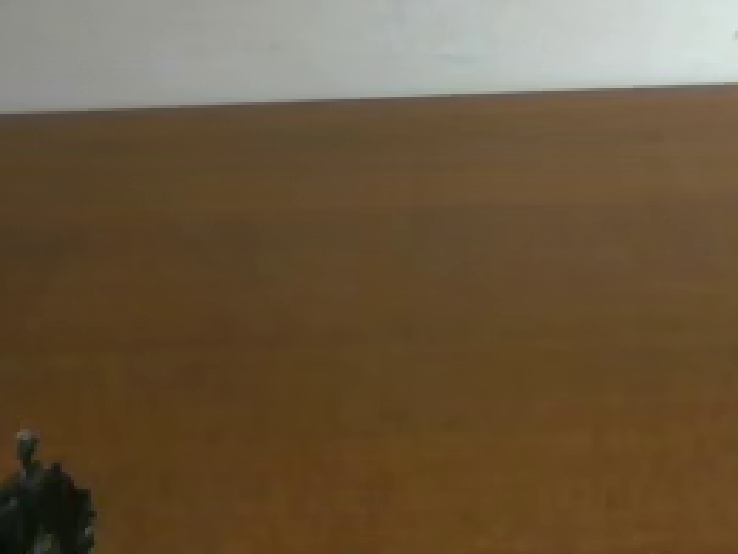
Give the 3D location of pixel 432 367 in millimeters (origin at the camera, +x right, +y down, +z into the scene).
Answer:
(28, 37, 386)

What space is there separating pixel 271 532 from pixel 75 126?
40.0 centimetres

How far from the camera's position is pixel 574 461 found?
1.081 ft

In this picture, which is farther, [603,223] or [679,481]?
[603,223]

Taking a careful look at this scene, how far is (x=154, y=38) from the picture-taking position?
2.083ft

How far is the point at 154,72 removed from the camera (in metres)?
0.649

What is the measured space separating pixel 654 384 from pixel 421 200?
0.624ft

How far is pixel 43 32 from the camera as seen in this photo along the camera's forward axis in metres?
0.645

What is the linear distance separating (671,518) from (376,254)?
0.688 ft

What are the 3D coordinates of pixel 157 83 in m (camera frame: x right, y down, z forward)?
(-0.140, -0.132, 0.654)

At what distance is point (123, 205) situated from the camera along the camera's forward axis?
0.543 metres

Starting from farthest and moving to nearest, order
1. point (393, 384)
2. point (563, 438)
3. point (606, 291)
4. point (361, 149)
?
point (361, 149) → point (606, 291) → point (393, 384) → point (563, 438)

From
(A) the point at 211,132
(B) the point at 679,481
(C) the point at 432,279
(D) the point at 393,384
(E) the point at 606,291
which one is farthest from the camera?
(A) the point at 211,132

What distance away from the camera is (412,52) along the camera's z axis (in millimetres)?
610

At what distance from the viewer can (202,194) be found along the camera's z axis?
0.540 meters

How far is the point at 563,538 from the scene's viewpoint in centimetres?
30.4

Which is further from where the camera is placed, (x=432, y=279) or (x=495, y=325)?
(x=432, y=279)

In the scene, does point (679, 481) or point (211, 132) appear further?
point (211, 132)

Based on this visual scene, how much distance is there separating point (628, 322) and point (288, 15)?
0.334 m

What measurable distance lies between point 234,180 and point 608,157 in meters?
0.217

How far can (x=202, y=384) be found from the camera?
0.399 metres

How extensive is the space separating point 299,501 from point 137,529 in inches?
2.13

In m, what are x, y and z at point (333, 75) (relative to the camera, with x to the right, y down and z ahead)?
(-0.022, -0.136, 0.629)
